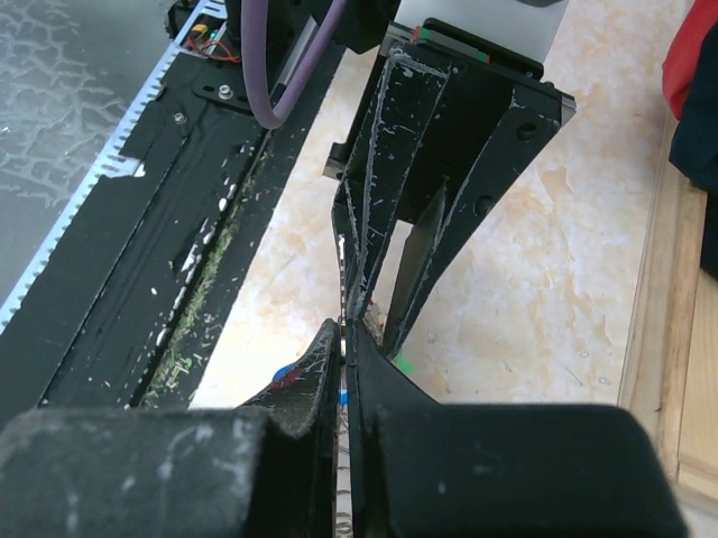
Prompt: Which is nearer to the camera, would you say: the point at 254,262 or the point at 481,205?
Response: the point at 481,205

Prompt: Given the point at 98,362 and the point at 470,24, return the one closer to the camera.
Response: the point at 470,24

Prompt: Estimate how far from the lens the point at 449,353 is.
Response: Maybe 35.8 cm.

